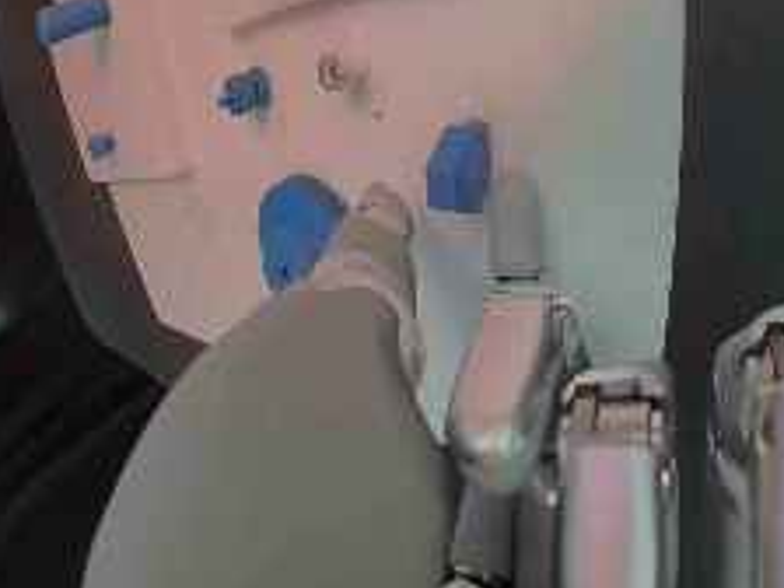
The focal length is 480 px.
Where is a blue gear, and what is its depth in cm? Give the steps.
Pixel: (295, 215)
Edges: (265, 274), (317, 183)
Apparent span = sqrt((317 - 265)^2 + (274 - 183)^2) = 105 px
Actual span: about 4.1 cm
Depth = focal length * actual span / apparent span = 480 * 4.1 / 105 = 18.7 cm
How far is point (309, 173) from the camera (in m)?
0.19
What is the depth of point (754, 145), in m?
0.10
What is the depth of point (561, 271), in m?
0.15
